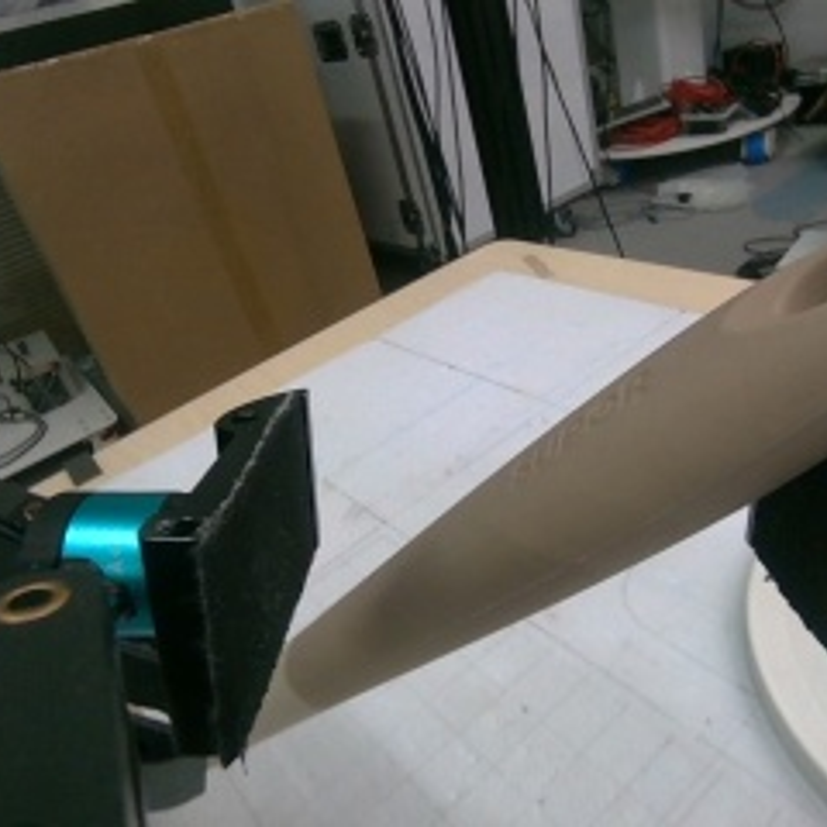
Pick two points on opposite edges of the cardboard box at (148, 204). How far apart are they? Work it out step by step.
Actual span ≈ 73.2 cm
Endpoints: (47, 257), (326, 113)
Apparent span = √((326 - 47)² + (257 - 113)²) = 314 px
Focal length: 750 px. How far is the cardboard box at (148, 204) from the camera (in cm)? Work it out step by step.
Depth = focal length · actual span / apparent span = 750 · 73.2 / 314 = 174.8 cm
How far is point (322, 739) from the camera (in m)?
0.286
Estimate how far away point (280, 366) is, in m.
0.620
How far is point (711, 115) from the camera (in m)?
2.619
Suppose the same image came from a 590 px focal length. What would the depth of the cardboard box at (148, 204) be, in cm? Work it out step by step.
Depth = focal length · actual span / apparent span = 590 · 73.2 / 314 = 137.5 cm
